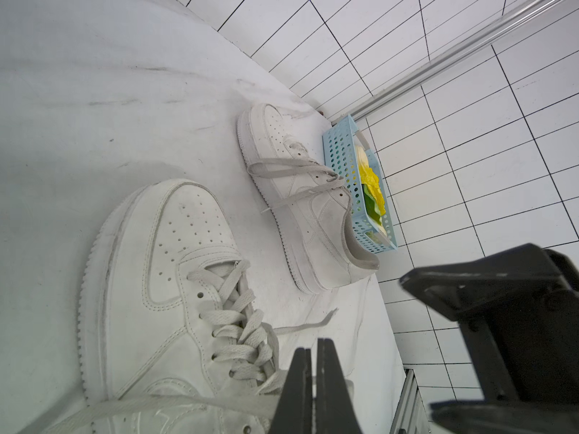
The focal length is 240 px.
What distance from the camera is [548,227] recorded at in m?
0.490

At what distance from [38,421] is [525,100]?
83.5 cm

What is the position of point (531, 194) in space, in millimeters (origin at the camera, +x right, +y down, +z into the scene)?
(527, -47, 506)

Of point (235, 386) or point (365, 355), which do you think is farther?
point (365, 355)

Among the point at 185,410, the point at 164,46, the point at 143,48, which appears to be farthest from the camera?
the point at 164,46

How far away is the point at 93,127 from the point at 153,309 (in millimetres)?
152

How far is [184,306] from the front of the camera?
156 millimetres

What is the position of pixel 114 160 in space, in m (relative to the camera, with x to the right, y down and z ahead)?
(-0.145, -0.044, 0.208)

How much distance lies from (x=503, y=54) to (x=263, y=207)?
2.147 ft

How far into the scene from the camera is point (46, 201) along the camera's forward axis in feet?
0.550

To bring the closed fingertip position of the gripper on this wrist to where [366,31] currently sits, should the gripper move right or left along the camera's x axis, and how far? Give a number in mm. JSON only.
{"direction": "right", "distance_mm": 148}

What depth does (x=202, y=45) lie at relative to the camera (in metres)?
0.348

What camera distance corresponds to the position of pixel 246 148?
332mm

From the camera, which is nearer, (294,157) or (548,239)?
(294,157)

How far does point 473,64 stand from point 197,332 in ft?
2.542

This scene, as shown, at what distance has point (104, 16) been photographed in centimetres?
24.0

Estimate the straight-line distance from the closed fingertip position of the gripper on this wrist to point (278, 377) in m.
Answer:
0.063

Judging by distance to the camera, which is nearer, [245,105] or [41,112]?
[41,112]

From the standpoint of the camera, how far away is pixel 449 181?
23.53 inches

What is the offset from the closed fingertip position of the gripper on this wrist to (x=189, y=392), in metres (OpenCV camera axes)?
(-0.061, 0.042, 0.045)

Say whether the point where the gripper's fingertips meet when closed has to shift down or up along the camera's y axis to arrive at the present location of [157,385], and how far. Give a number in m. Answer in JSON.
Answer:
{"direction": "down", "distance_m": 0.038}

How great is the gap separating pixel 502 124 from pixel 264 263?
620mm

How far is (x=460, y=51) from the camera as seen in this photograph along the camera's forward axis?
0.566m

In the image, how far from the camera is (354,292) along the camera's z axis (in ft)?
1.720

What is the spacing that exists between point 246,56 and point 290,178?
26.7 centimetres

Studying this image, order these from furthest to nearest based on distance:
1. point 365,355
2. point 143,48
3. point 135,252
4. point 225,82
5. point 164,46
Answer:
point 365,355 > point 225,82 > point 164,46 > point 143,48 > point 135,252

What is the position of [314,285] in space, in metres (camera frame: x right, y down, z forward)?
(0.034, 0.085, 0.319)
